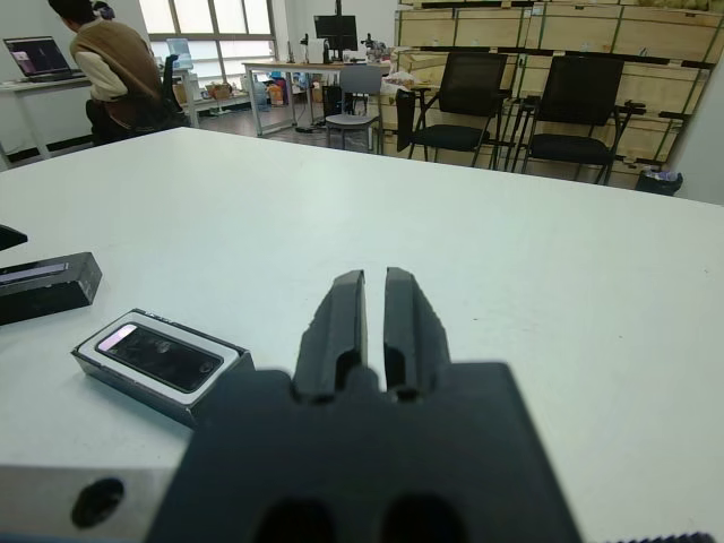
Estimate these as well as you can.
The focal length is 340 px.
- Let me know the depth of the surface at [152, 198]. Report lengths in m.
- 0.51 m
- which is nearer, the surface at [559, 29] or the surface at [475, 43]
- the surface at [559, 29]
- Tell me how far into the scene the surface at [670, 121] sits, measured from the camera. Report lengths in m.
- 2.08 m
